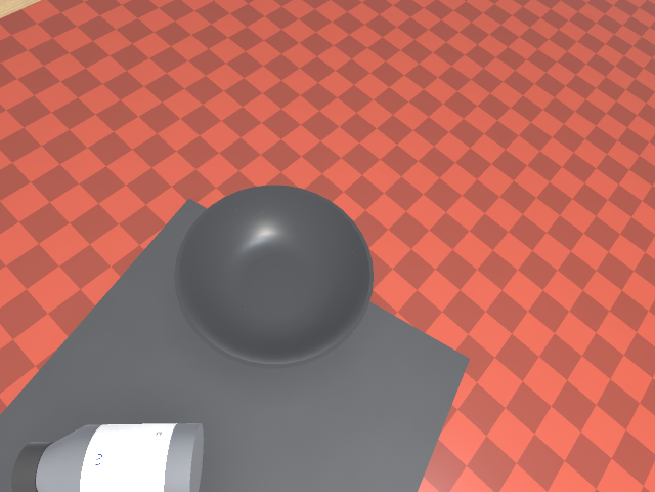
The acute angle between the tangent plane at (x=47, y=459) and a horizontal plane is 33 deg.
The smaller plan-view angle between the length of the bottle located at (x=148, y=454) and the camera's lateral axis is 1 deg.
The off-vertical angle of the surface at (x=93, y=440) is 53 deg.
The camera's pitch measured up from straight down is 27 deg.
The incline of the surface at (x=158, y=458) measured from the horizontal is 9 deg.
